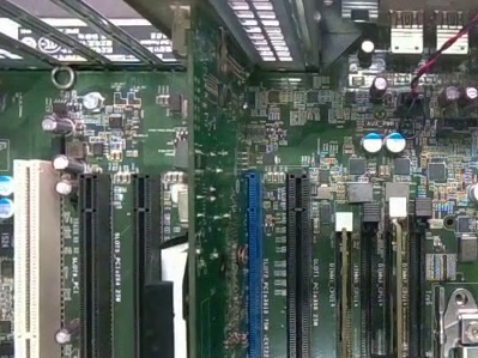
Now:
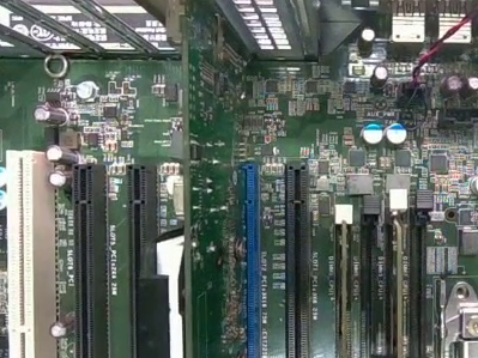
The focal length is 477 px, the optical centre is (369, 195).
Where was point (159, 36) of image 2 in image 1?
[164, 48]
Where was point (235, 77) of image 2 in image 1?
[238, 88]
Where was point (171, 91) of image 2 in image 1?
[175, 101]
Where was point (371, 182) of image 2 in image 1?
[371, 190]
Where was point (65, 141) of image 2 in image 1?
[71, 151]
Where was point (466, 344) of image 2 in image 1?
[465, 349]
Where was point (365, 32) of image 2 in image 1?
[365, 44]
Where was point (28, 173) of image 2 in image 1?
[34, 181]
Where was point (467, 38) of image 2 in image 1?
[465, 50]
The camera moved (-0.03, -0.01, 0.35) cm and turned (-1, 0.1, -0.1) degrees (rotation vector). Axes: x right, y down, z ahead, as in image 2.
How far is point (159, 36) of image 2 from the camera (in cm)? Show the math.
Same point in image 1: (164, 48)
Lens distortion: small
With the camera's turn undone = (164, 48) rotated by (1, -0.1, 0.1) degrees = (162, 38)
Disparity in x = 162 - 159 = 3 px, too small to triangulate
Depth by eye: about 16.9 cm
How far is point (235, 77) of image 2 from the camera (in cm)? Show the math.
Same point in image 1: (238, 88)
Lens distortion: small
With the camera's turn undone = (238, 88) rotated by (1, -0.1, 0.1) degrees = (237, 79)
Disparity in x = 237 - 235 = 2 px, too small to triangulate
Depth by eye: about 16.7 cm
